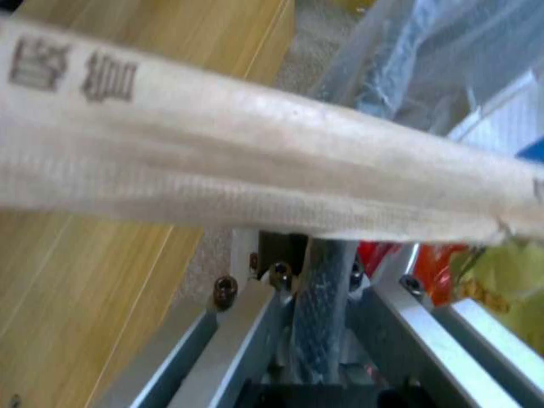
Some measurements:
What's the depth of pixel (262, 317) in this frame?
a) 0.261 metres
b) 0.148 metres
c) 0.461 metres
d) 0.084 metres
d) 0.084 metres
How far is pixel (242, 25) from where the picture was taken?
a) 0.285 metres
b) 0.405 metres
b) 0.405 metres
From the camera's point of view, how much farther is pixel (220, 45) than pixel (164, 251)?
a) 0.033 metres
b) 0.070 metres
b) 0.070 metres
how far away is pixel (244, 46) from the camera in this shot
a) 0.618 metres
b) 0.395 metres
b) 0.395 metres
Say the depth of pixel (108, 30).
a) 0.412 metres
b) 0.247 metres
a) 0.412 metres
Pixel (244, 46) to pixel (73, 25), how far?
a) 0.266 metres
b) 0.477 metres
a) 0.266 metres
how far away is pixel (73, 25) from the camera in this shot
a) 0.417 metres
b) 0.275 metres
a) 0.417 metres
